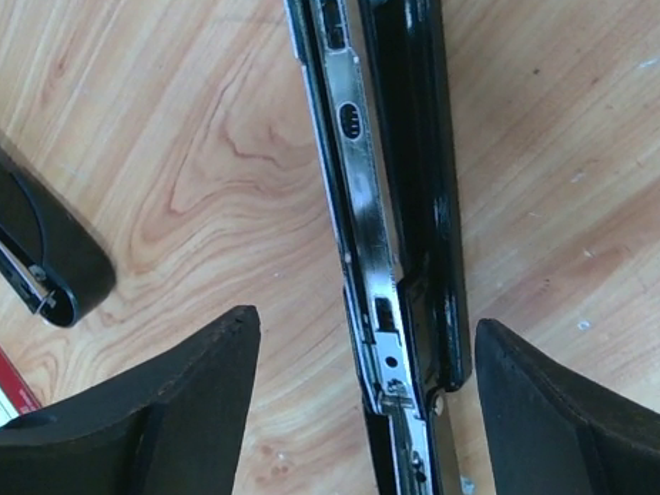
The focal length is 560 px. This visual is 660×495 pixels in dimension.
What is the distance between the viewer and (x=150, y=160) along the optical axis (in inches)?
8.41

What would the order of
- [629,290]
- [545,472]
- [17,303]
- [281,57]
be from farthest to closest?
[17,303], [281,57], [629,290], [545,472]

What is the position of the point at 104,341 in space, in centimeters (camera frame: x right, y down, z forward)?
(-10.4, 4.4, 26.4)

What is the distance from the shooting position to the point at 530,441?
95 mm

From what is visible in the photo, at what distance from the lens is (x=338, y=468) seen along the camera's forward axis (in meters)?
0.226

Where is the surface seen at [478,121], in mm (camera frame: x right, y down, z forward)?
(42, -35, 155)

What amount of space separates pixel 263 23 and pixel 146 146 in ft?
0.225

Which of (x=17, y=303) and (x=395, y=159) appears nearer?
(x=395, y=159)

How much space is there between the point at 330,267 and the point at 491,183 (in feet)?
0.208

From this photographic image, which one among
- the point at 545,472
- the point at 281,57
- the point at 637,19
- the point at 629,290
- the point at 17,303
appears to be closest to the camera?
the point at 545,472

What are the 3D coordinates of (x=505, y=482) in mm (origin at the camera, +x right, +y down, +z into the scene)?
(37, 50, 115)

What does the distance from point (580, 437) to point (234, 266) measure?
0.158 m

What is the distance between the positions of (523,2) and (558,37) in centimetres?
1.3

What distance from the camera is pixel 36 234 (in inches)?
9.02

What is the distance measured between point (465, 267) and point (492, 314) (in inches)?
0.69

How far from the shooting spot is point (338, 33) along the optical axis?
0.442 ft

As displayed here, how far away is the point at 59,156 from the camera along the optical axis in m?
0.234

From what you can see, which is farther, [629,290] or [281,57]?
[281,57]

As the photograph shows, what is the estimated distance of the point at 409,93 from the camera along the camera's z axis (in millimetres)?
150

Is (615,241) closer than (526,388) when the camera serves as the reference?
No

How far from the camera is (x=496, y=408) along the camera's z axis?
12.3 cm

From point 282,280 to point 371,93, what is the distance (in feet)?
0.284

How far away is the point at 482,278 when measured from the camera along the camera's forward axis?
0.559ft
